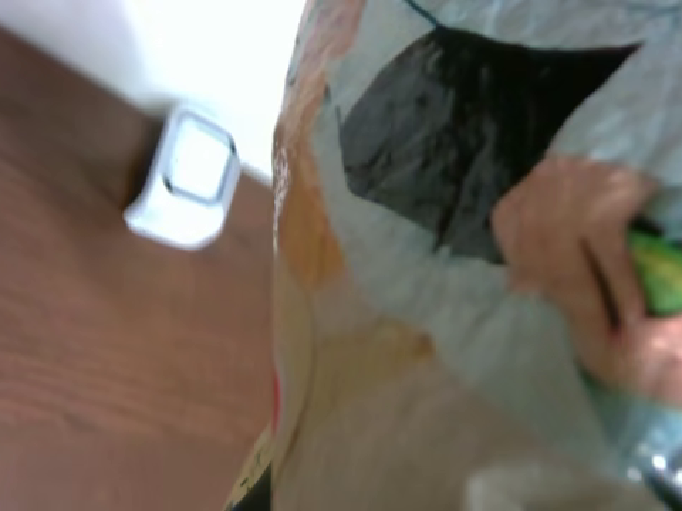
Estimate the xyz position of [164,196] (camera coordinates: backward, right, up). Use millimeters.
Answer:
(-458, -174, 58)

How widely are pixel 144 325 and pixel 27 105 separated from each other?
9.35 inches

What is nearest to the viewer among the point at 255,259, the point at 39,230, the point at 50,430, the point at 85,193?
the point at 50,430

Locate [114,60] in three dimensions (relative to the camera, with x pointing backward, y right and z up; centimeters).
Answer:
(-47.1, -23.1, 19.9)

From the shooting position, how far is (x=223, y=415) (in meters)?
0.52

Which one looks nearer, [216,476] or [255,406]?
[216,476]

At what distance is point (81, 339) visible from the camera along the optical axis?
1.404ft

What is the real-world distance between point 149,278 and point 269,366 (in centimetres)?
18.9

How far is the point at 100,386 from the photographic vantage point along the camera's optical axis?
430 millimetres

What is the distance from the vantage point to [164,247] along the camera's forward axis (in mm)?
516

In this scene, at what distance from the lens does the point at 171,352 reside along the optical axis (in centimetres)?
49.3

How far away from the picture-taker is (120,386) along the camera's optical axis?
0.45 meters

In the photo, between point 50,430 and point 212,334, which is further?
point 212,334

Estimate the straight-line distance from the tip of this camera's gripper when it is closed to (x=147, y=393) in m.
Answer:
0.43

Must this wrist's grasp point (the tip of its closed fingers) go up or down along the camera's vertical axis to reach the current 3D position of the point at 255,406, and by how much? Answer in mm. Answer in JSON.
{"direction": "down", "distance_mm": 150}

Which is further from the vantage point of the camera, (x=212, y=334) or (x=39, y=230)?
(x=212, y=334)

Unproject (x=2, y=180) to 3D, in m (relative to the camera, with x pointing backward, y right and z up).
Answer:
(-0.408, -0.299, 0.066)

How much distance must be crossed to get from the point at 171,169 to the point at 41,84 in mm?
148

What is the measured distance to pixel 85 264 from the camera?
0.45 meters

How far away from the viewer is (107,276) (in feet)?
1.51

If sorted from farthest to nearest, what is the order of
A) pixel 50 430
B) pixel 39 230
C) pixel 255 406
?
pixel 255 406
pixel 39 230
pixel 50 430

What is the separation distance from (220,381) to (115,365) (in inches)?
4.86

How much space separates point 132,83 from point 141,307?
243 mm

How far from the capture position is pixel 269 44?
447 mm

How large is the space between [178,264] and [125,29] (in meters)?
0.24

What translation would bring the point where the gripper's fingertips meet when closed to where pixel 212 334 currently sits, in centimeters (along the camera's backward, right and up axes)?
(-44.4, -15.0, -5.8)
